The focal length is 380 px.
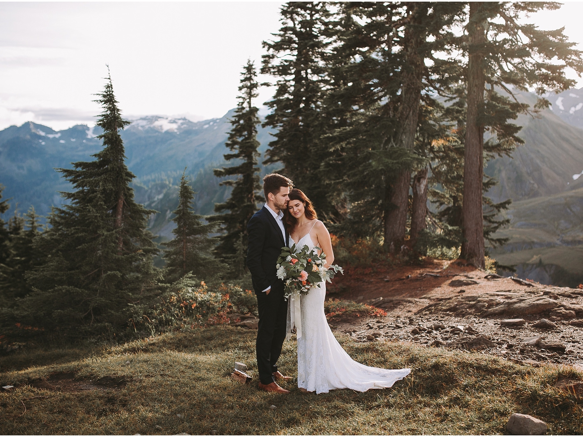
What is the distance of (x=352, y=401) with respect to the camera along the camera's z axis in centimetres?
445

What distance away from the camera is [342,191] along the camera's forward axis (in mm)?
17631

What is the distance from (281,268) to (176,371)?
2.37 metres

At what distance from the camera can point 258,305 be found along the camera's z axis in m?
4.93

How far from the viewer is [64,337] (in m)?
9.42

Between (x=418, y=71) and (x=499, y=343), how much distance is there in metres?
11.8

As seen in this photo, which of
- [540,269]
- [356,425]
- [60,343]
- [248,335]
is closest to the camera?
[356,425]

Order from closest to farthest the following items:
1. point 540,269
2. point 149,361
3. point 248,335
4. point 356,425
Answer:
1. point 356,425
2. point 149,361
3. point 248,335
4. point 540,269

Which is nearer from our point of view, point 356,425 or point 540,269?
point 356,425

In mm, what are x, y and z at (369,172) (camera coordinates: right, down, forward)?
(2879, -1683, 14035)

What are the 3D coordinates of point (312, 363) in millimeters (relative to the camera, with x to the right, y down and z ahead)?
(269, 1842, 4874)

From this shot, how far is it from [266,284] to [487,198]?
689 inches

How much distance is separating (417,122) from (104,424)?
14673 millimetres

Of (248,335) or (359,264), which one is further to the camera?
(359,264)

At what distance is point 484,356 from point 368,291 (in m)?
7.11

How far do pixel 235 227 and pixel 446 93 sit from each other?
13.4 metres

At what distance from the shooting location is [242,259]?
19001mm

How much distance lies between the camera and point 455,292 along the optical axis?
33.6 ft

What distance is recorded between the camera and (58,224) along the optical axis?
11.6 metres

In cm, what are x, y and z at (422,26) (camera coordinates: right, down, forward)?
(451, -662, 1313)

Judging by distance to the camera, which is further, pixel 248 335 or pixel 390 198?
pixel 390 198

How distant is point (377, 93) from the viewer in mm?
15103

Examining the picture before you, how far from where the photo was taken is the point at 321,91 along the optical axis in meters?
20.4
